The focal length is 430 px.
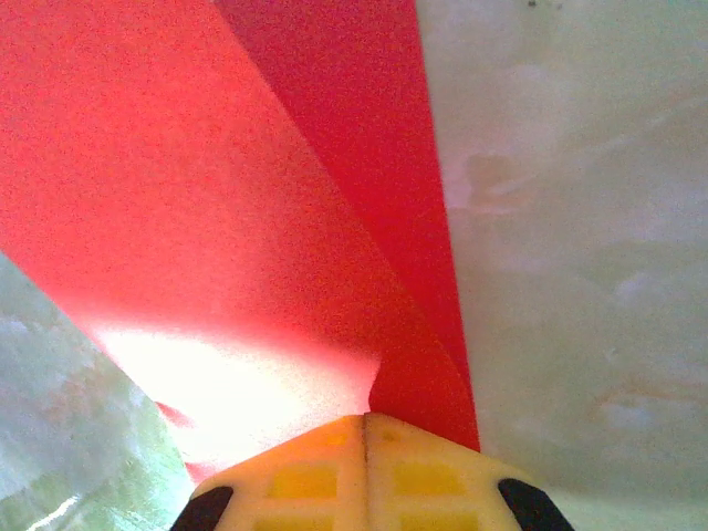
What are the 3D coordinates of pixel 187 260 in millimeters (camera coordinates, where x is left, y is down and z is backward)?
(40, -1, -102)

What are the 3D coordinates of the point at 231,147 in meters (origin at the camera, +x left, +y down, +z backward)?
(0.025, -0.023, -0.084)

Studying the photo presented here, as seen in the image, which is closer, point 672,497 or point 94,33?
point 672,497

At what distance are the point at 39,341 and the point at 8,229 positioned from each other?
6.8cm

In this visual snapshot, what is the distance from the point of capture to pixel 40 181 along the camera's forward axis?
113mm

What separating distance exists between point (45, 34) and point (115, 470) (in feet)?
0.512

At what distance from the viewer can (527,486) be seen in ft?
0.202

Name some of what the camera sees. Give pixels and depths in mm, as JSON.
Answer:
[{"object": "red paper", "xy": [221, 199], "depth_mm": 90}]

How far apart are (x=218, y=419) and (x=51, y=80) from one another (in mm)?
94

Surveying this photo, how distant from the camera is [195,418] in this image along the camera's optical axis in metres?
0.127

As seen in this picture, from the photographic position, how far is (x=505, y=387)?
75mm

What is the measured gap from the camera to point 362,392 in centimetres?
9.2

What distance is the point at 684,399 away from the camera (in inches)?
2.43

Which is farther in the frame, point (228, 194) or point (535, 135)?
point (228, 194)

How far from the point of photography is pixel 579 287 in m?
0.065

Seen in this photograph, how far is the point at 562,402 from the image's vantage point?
0.233ft
